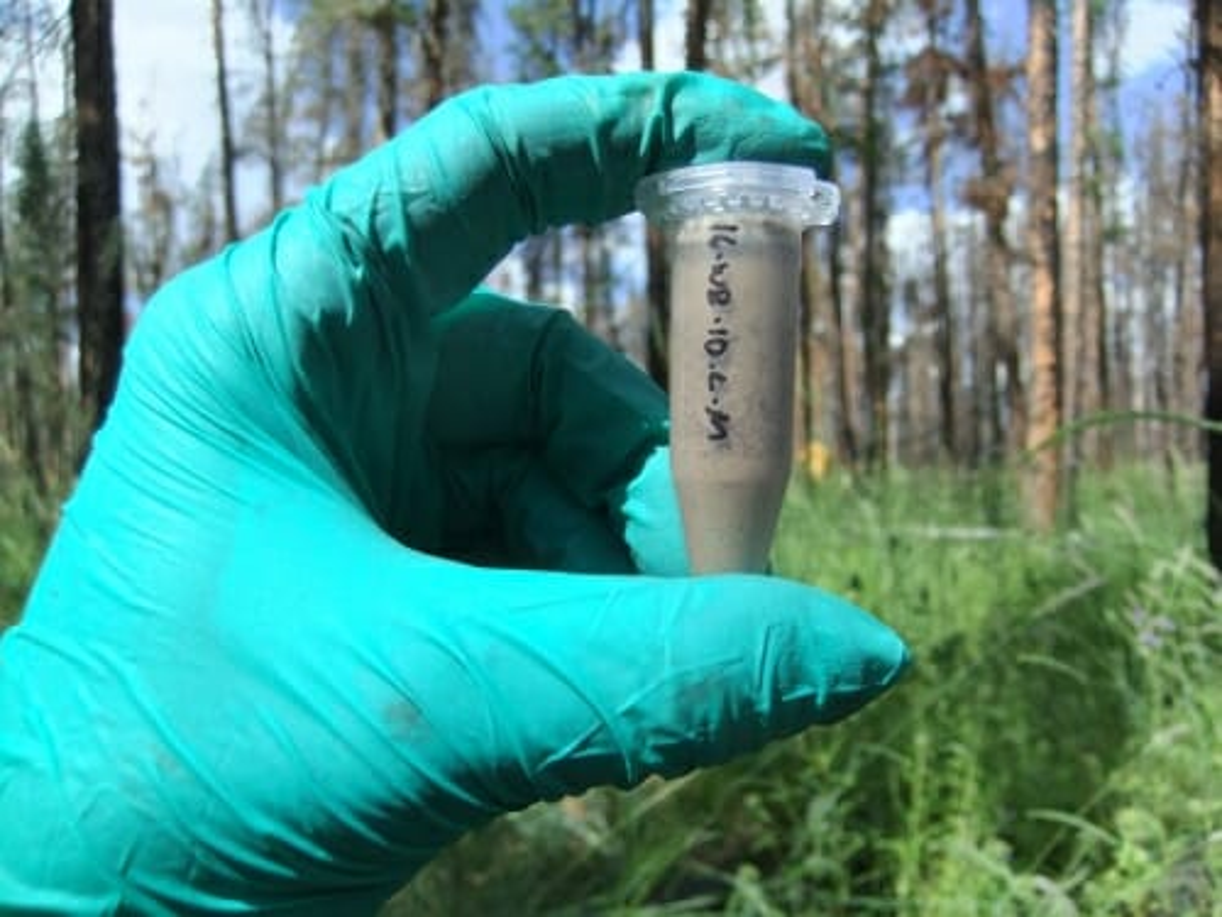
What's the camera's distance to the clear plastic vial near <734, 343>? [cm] about 17.7 centimetres
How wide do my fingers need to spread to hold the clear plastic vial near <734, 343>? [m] about 0.012 metres
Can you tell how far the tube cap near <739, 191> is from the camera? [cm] about 17.8 centimetres
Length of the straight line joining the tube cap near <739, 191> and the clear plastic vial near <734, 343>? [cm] about 1.5 centimetres
